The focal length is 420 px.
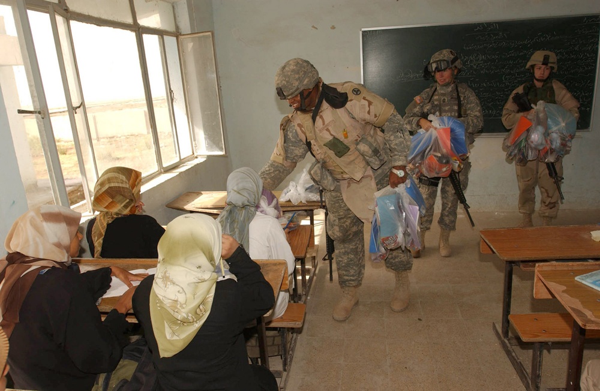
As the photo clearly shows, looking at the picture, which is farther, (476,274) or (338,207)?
(476,274)

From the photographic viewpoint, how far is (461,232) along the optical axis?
15.0 feet

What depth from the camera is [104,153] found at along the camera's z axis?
3508 mm

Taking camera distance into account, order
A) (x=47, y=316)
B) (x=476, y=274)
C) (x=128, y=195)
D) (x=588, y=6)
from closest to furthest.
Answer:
(x=47, y=316)
(x=128, y=195)
(x=476, y=274)
(x=588, y=6)

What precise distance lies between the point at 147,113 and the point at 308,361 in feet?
8.99

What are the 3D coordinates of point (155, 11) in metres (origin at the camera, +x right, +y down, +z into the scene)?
(-1.46, -1.86, 4.28)

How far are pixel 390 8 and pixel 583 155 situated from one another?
274cm

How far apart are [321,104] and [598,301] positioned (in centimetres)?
181

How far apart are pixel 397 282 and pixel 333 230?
65 centimetres

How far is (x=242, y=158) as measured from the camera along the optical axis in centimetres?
548

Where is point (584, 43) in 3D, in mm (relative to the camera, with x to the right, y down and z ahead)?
(3005, -1605, 4477)

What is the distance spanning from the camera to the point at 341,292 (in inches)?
135

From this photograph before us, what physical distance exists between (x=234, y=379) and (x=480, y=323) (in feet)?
6.94

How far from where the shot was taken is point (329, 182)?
296cm

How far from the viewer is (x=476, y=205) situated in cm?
516

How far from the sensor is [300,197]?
136 inches

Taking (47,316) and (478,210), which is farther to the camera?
(478,210)

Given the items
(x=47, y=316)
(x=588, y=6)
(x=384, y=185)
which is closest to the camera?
(x=47, y=316)

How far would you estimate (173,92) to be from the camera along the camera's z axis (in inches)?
182

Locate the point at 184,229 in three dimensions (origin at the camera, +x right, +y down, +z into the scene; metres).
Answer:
(-0.36, 0.11, 1.32)

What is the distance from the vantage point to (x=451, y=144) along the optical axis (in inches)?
132

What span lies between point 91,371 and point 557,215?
4.80m
